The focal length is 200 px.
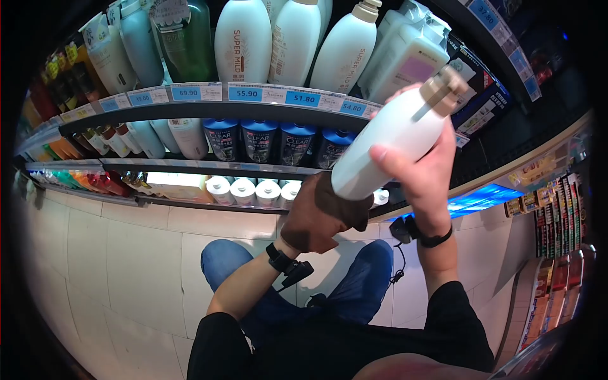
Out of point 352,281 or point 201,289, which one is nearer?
point 352,281

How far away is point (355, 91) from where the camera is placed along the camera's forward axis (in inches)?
14.65

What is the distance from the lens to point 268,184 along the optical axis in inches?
26.59

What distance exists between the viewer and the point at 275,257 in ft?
1.186

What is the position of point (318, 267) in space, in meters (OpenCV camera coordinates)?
(0.056, 0.394, 0.922)

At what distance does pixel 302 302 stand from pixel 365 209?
2.313ft

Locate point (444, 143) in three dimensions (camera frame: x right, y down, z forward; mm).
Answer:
(143, -47, 163)

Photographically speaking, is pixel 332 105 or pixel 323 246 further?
pixel 323 246

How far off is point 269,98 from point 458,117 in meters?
0.407

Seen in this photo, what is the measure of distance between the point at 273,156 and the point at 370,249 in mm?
512

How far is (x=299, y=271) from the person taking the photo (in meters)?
0.372

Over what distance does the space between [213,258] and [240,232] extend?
1.741 feet

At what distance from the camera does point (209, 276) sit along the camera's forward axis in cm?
39.4

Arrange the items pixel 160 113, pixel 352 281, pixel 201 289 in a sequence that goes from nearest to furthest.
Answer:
pixel 160 113
pixel 352 281
pixel 201 289

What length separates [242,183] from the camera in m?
0.662

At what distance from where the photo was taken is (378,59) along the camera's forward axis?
27.9cm

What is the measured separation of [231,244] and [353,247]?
0.754m

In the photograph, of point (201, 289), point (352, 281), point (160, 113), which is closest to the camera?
point (160, 113)

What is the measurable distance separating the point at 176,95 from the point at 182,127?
0.148 m

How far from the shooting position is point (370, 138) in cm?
18.9

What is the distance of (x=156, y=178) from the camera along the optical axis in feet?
1.772

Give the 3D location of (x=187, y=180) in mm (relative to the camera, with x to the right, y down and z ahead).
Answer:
(-408, -26, 572)
